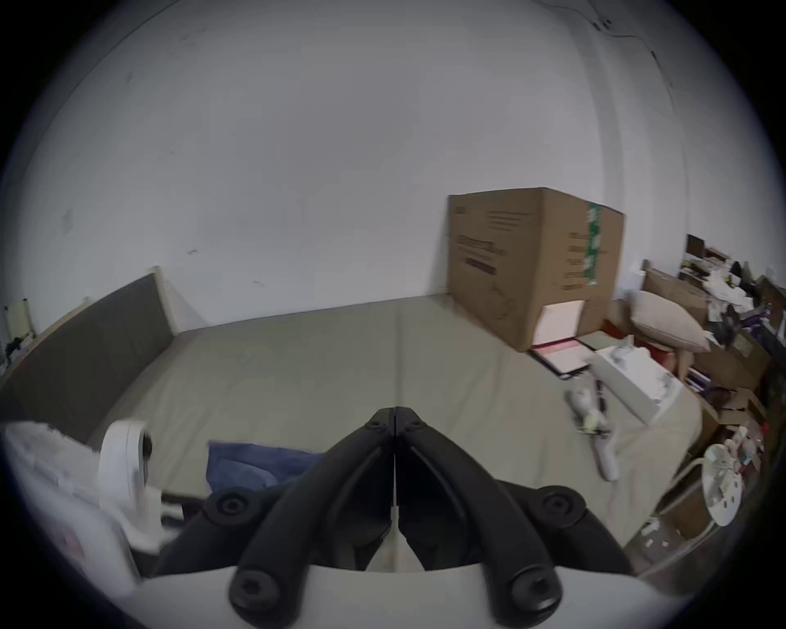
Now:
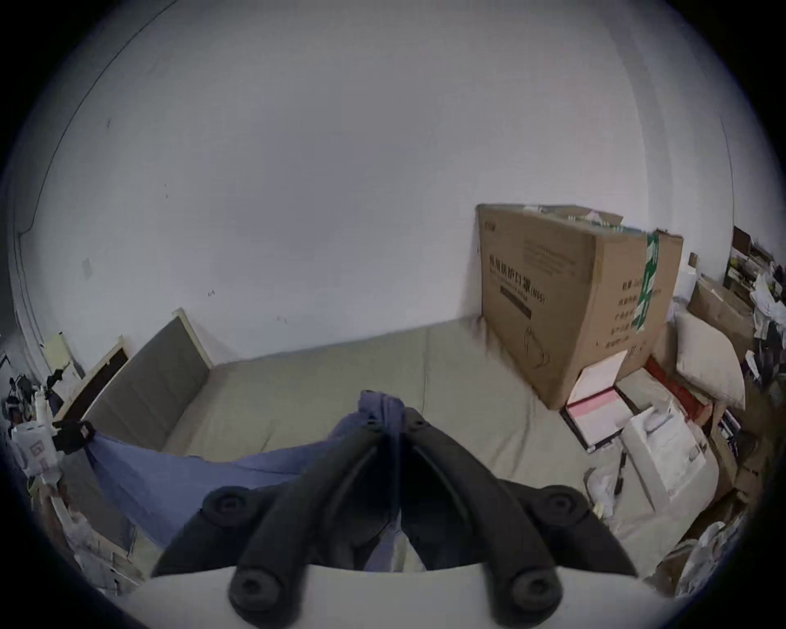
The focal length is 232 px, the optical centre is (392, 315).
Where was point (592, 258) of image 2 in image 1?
[542, 203]
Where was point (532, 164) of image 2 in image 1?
[497, 163]
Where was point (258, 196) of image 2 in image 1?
[257, 163]
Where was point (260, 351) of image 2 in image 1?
[228, 318]
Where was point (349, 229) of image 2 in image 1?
[334, 200]
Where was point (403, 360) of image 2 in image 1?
[373, 322]
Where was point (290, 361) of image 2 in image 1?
[259, 326]
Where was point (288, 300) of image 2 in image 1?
[266, 263]
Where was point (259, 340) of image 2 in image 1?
[229, 305]
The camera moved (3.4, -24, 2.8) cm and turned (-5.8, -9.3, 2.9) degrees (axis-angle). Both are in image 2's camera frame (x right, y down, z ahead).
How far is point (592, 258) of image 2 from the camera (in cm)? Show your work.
Match in image 1: (542, 203)
Lens distortion: too large to triangulate
Depth by eye ≈ 35.0 cm
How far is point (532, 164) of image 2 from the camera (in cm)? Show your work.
Match in image 1: (497, 163)
Lens distortion: too large to triangulate
Depth by eye ≈ 72.9 cm
